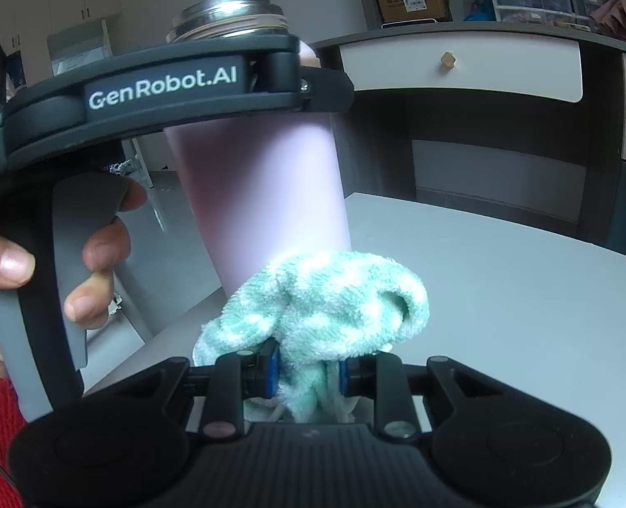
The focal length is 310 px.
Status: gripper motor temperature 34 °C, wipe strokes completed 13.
What's the camera depth reading for the green cloth at (326, 303)?
Answer: 10.5 centimeters
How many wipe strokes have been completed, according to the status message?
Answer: The status message says 13 wipe strokes have been completed.
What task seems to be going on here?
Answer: Someone seems to be wiping a pink bottle with a cloth held in a gripper.
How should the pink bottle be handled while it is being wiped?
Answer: Hold it steady and wipe gently so that it doesn't tip over.
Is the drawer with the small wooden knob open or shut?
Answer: Shut
